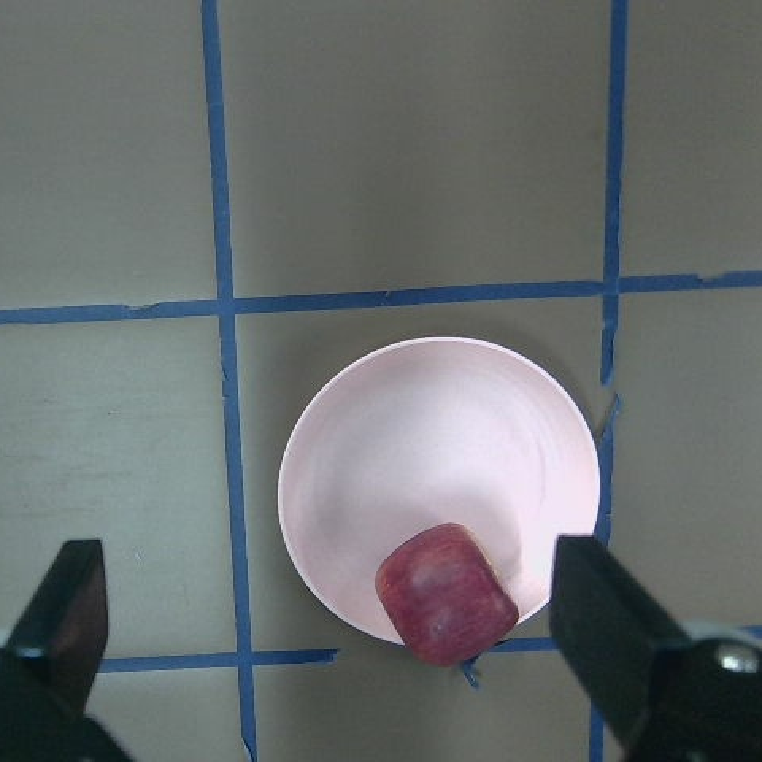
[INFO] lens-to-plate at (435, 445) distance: 47.4 centimetres
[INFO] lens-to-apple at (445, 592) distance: 42.0 centimetres
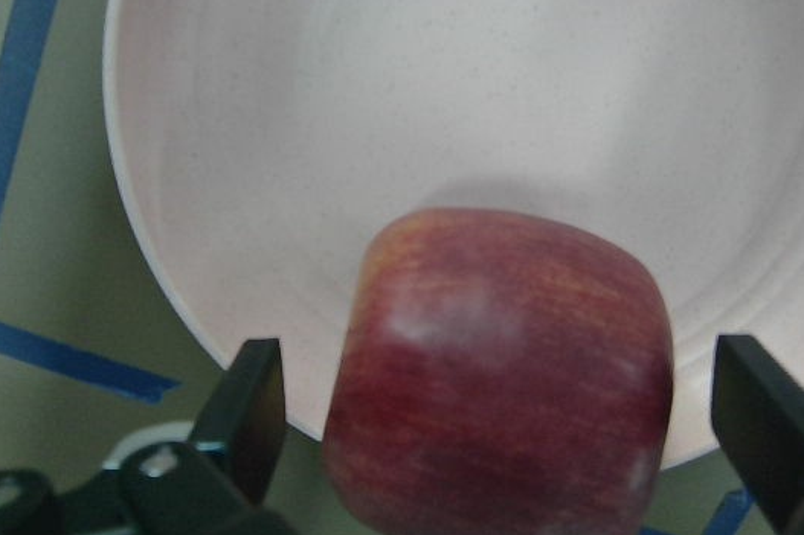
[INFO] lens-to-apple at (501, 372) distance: 13.0 centimetres
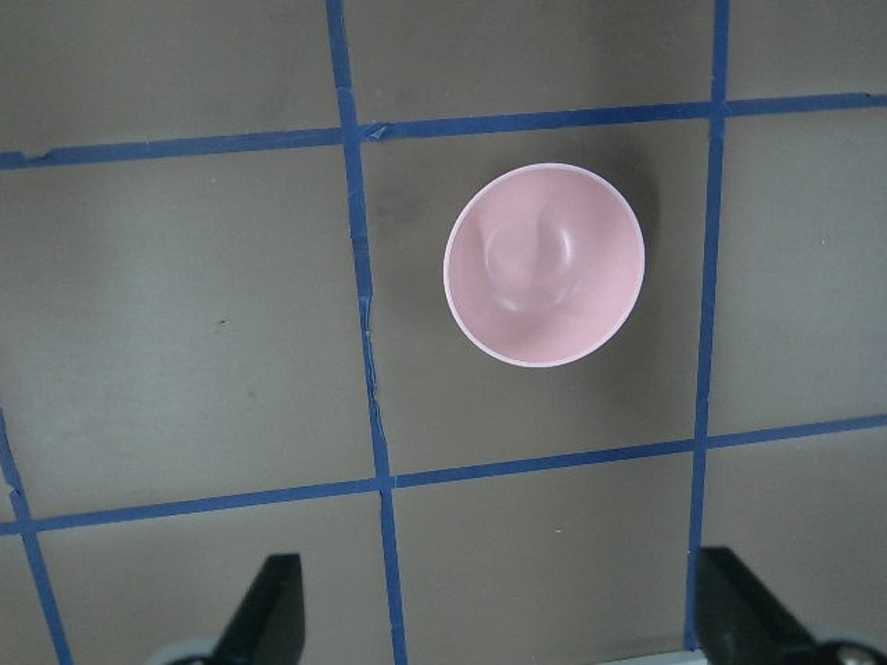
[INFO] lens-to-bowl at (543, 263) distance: 42.3 centimetres
